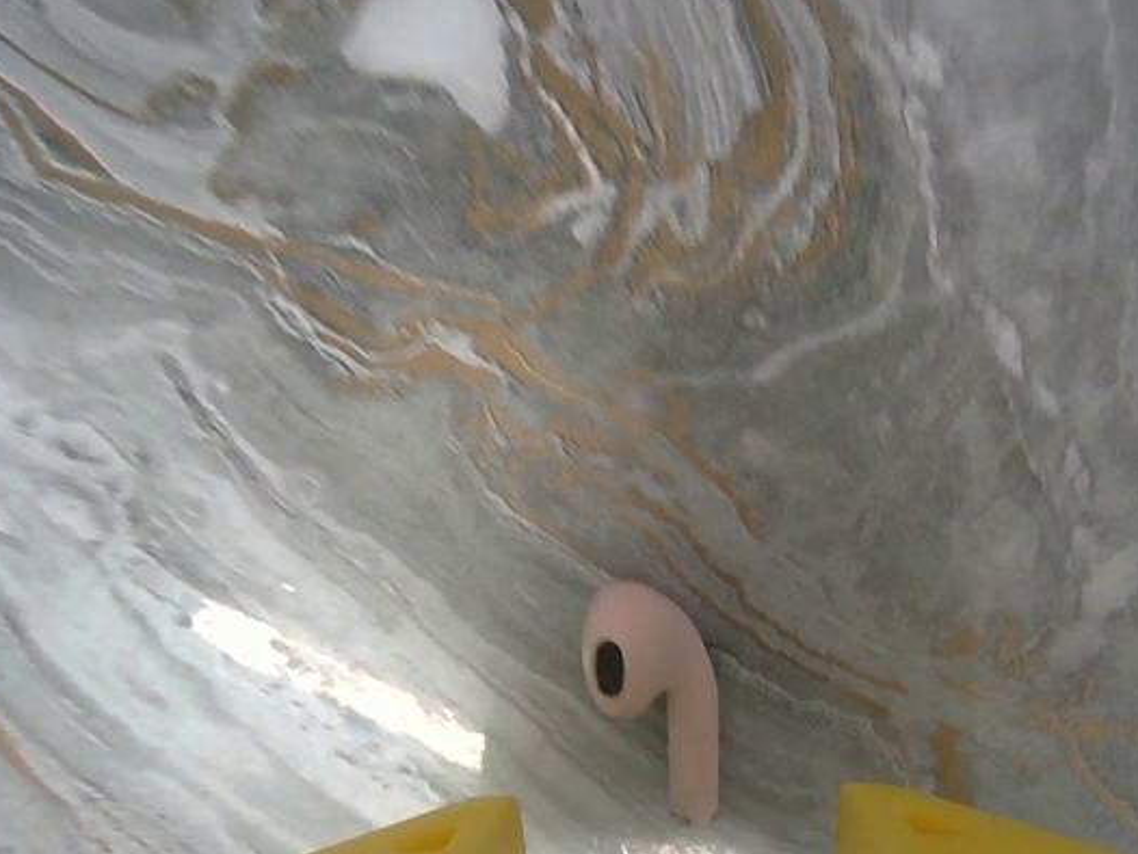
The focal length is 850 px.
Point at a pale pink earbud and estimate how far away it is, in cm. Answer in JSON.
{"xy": [645, 654], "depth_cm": 9.6}
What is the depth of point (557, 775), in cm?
11.1
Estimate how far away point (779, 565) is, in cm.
10.5
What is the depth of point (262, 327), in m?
0.108
